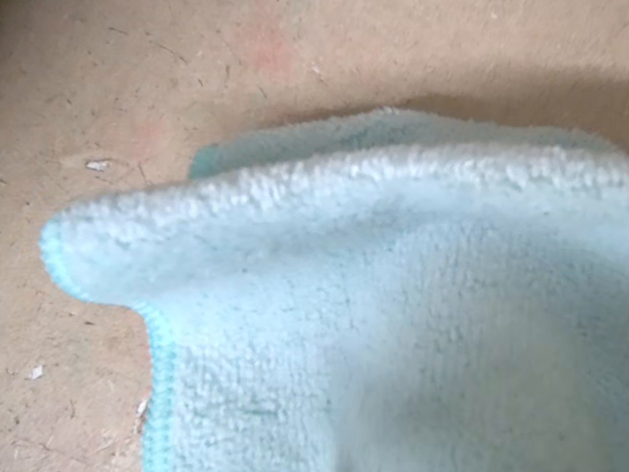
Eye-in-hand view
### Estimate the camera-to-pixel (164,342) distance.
5.9 inches

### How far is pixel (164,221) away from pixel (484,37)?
3.6 inches

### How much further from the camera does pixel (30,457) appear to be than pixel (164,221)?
2.9 inches

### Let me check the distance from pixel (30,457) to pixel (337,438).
4.2 inches

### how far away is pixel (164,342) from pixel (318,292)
1.7 inches

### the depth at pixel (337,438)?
5.0 inches

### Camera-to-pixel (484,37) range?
5.5 inches

